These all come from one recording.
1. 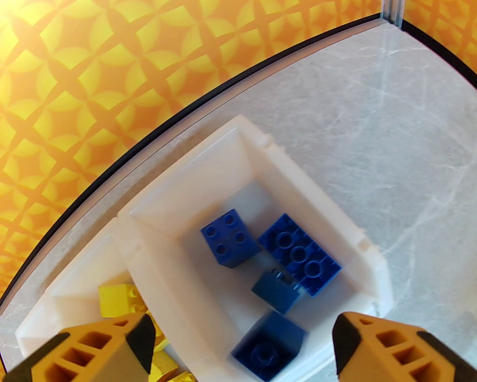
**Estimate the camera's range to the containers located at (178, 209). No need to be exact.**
197 millimeters or so.

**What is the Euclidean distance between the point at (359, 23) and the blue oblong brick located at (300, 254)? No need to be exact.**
That's roughly 417 millimeters.

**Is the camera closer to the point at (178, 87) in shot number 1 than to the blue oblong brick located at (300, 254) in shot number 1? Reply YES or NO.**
NO

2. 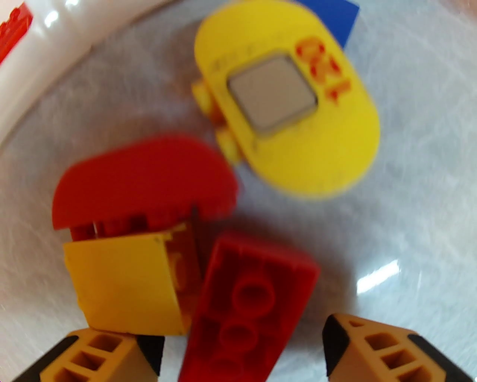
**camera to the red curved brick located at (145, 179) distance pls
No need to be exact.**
Roughly 61 millimeters from the viewpoint.

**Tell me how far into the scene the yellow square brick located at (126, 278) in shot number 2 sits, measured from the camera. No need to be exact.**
I'd estimate 64 millimeters.

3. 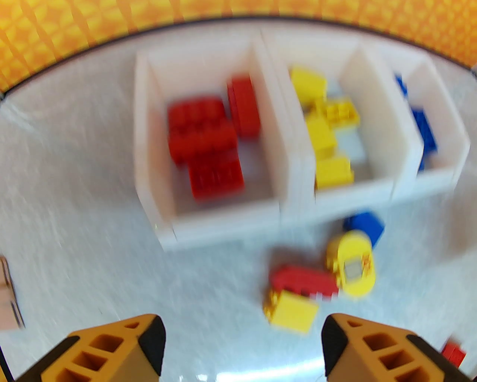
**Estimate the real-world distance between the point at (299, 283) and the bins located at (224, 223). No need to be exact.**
Estimated: 85 millimeters.

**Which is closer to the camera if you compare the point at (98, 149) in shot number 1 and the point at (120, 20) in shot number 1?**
The closer one is the point at (120, 20) in shot number 1.

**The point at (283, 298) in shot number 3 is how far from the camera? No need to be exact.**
The camera is 202 millimeters from the point at (283, 298) in shot number 3.

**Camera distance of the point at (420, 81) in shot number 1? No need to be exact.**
Estimated at 234 millimeters.

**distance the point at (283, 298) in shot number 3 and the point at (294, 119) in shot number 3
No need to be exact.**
About 148 millimeters.

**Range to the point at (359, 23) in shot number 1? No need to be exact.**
Estimated at 314 millimeters.

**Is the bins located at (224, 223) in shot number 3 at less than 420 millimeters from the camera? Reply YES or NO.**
YES

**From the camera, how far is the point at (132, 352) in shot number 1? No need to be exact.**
It's about 67 millimeters away.

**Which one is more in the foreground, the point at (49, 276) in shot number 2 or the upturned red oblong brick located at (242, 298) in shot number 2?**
The upturned red oblong brick located at (242, 298) in shot number 2 sits closer.

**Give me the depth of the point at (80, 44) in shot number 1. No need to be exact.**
166 millimeters, roughly.

